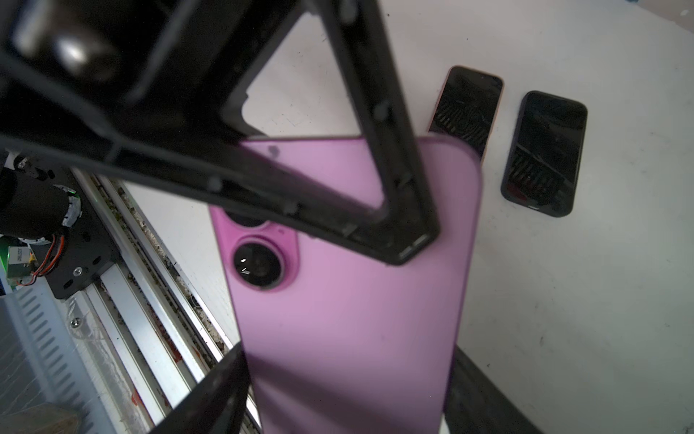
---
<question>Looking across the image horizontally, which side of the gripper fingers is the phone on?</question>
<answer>right</answer>
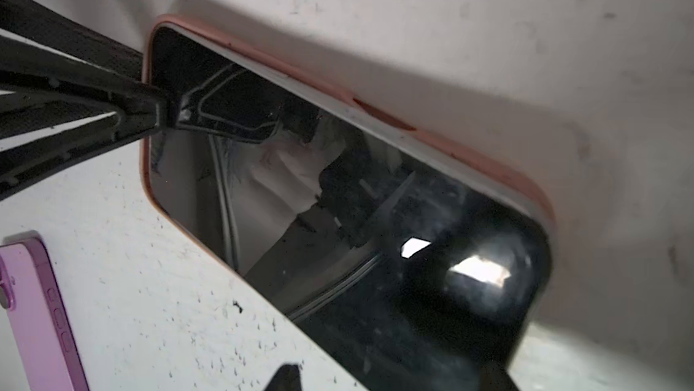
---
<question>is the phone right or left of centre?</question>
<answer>left</answer>
